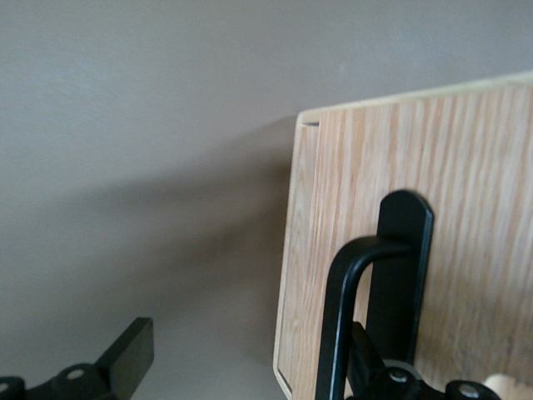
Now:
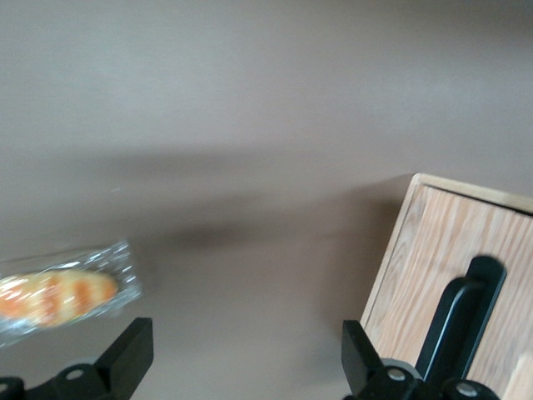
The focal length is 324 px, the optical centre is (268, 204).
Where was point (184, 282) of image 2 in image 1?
out of view
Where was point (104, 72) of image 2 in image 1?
out of view
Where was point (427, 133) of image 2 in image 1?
[304, 55]
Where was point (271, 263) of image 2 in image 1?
[111, 276]
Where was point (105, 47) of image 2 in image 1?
out of view
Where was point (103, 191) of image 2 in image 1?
out of view
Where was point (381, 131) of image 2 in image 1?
[228, 60]
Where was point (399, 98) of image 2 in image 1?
[243, 8]
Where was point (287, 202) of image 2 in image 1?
[106, 184]
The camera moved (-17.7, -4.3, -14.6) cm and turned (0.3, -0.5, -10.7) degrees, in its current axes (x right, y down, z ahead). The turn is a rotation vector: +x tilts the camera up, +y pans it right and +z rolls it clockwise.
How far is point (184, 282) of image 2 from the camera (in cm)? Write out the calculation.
Same point in image 1: out of view, so can't triangulate
Depth ≈ 44.6 cm
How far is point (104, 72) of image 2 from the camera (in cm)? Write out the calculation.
Same point in image 1: out of view, so can't triangulate
Depth ≈ 35.0 cm
